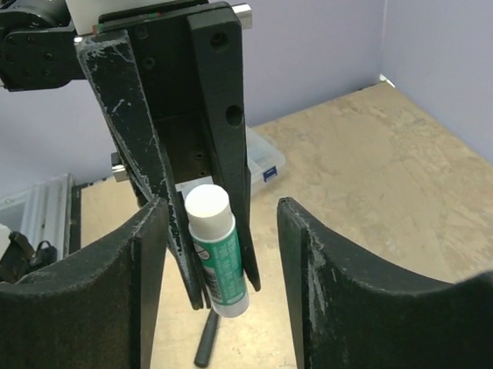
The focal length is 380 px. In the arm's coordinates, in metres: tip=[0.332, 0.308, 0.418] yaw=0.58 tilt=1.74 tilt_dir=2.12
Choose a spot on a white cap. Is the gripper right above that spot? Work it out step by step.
White cap: pixel (207, 200)
Spot straight below the gripper: (222, 231)
Error right in the picture ≈ -0.004 m
Error up in the picture ≈ 0.008 m
Picture right, in the arm's axes = (cos(yaw), sin(yaw)) = (cos(0.58), sin(0.58)) = (0.836, 0.548)
Picture up, in the arm's axes = (-sin(yaw), cos(yaw)) = (-0.548, 0.836)
Move = error right × picture right + error up × picture up = -0.004 × (0.836, 0.548) + 0.008 × (-0.548, 0.836) = (-0.008, 0.004) m
Goal = tip + move = (0.332, 0.308) + (-0.008, 0.004) = (0.324, 0.312) m
Distance to move = √((-0.008)² + 0.004²) = 0.009 m
Lined up (within 0.02 m)? 0.009 < 0.02, so yes
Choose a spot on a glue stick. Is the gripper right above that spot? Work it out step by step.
Glue stick: pixel (213, 231)
Spot straight below the gripper: (222, 231)
Error right in the picture ≈ -0.004 m
Error up in the picture ≈ 0.000 m
Picture right, in the arm's axes = (cos(yaw), sin(yaw)) = (cos(0.58), sin(0.58)) = (0.836, 0.548)
Picture up, in the arm's axes = (-sin(yaw), cos(yaw)) = (-0.548, 0.836)
Move = error right × picture right + error up × picture up = -0.004 × (0.836, 0.548) + 0.000 × (-0.548, 0.836) = (-0.003, -0.002) m
Goal = tip + move = (0.332, 0.308) + (-0.003, -0.002) = (0.329, 0.306) m
Distance to move = √((-0.003)² + (-0.002)²) = 0.004 m
Lined up (within 0.02 m)? 0.004 < 0.02, so yes
